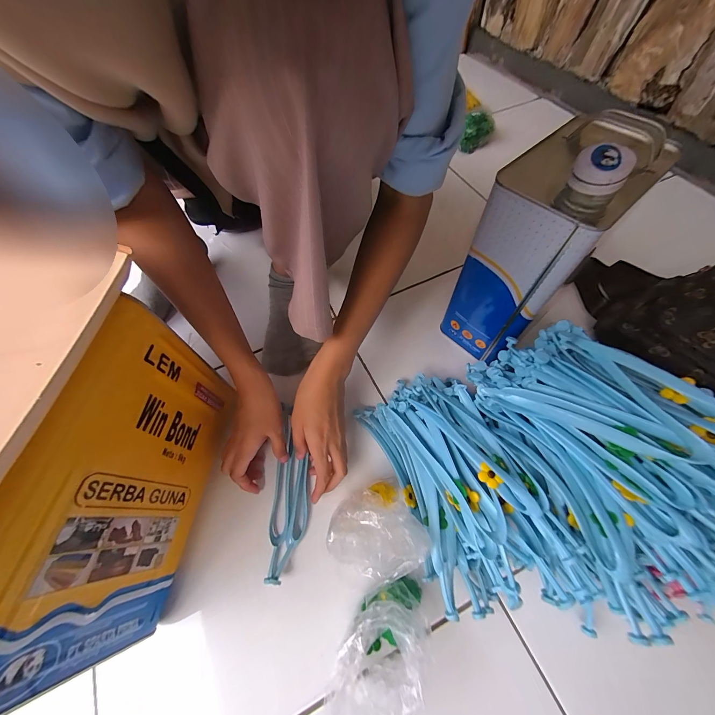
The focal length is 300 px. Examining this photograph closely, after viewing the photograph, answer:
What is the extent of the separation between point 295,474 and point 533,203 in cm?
38.1

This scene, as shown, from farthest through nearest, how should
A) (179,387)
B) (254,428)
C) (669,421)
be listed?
(254,428) > (179,387) > (669,421)

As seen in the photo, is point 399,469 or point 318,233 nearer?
point 318,233

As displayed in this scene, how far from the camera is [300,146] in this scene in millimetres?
170

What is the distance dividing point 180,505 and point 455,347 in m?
0.402

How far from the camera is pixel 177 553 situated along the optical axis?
319mm

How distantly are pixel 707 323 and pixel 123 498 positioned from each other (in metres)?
0.588

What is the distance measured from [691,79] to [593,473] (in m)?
0.798

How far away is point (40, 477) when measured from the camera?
0.605ft

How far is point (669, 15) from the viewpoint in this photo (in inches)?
21.55

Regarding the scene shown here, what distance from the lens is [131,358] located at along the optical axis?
0.786 ft

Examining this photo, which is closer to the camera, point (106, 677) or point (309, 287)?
point (309, 287)

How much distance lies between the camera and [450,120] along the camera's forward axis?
24.1 centimetres

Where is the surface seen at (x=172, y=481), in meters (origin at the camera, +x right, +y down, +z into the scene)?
(-0.185, 0.124, 0.301)

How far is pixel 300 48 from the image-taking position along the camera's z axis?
0.135 metres

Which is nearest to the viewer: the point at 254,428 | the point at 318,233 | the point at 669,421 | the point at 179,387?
the point at 318,233

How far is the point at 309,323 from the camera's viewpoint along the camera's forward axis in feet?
0.907

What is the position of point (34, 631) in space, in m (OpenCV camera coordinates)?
(-0.199, 0.169, 0.186)

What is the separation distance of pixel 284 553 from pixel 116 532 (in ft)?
0.554

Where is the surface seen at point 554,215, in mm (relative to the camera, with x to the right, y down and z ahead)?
(164, -118, 250)

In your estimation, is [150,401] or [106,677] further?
[106,677]

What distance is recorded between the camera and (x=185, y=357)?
299mm

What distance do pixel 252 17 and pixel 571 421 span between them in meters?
0.350
